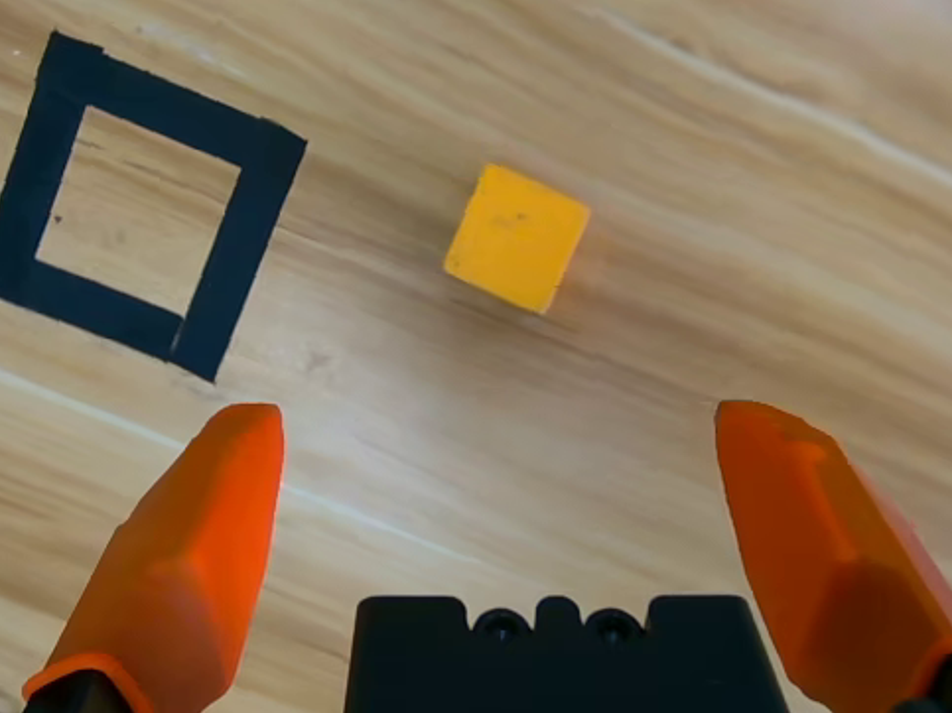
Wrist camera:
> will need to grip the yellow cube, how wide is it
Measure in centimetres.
About 3.9 centimeters.
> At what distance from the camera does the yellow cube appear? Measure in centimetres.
About 26.4 centimeters.
